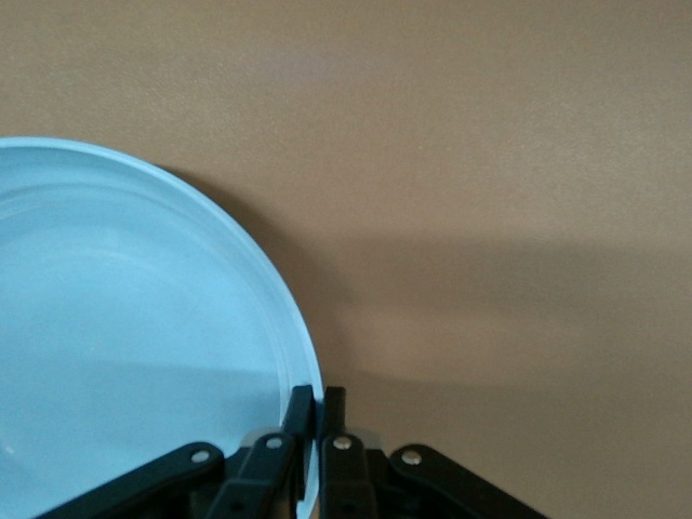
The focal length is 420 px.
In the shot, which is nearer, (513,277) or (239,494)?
(239,494)

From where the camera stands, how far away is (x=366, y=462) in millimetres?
110

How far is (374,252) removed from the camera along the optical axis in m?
0.172

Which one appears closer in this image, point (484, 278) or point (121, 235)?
point (121, 235)

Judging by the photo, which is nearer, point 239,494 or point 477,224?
point 239,494

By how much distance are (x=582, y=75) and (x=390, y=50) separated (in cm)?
7.6

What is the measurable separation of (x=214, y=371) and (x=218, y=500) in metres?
0.082

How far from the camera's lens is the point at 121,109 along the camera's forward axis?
16.1 centimetres

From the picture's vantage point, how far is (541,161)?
168 millimetres

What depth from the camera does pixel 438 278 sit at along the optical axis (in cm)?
17.4

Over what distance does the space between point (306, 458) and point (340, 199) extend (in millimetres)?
96

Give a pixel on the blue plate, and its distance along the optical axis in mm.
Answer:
(130, 324), 163 mm

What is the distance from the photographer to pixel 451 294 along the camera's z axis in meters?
0.176

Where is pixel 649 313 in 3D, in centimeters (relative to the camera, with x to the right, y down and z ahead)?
(13.0, 2.2, 17.9)

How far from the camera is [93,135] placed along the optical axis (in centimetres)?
16.2

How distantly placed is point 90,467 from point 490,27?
0.240 metres

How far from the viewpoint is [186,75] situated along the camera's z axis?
159 millimetres

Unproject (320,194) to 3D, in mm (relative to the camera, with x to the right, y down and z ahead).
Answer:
(-11, -27, 168)
